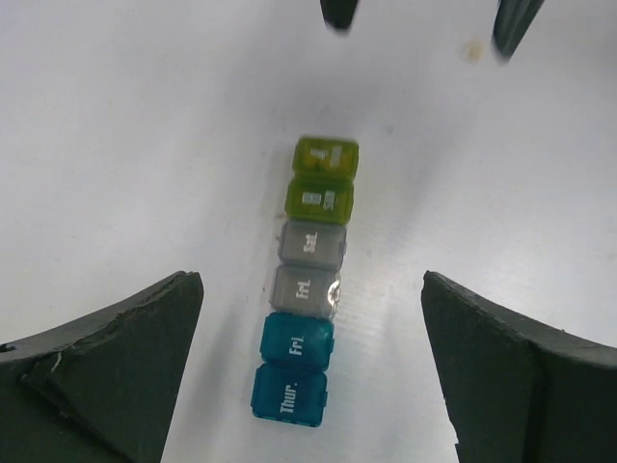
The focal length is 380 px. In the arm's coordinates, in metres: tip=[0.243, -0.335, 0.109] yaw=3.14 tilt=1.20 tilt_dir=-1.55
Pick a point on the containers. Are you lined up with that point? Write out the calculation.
Containers: pixel (308, 280)
Spot straight below the gripper: (318, 307)
Error right in the image: about -0.005 m
Error up in the image: about 0.015 m
Image right, in the arm's axes = (cos(yaw), sin(yaw)) = (cos(3.14), sin(3.14)) = (-1.000, 0.002)
Image up, in the arm's axes = (-sin(yaw), cos(yaw)) = (-0.002, -1.000)
Move = error right * image right + error up * image up = -0.005 * (-1.000, 0.002) + 0.015 * (-0.002, -1.000) = (0.005, -0.015) m
Goal = tip + move = (0.243, -0.335) + (0.005, -0.015) = (0.248, -0.350) m
Length of the move = sqrt(0.005^2 + (-0.015)^2) = 0.016 m
Lined up (within 0.02 m)? 0.016 < 0.02, so yes
